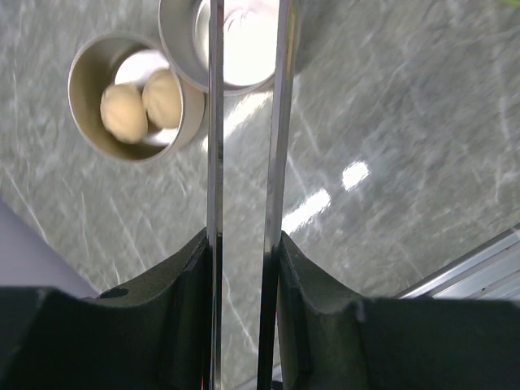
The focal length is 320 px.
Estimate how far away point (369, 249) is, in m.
0.358
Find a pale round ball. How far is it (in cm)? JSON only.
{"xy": [123, 114], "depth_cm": 30.2}
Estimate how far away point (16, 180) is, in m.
0.417
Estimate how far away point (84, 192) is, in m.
0.404
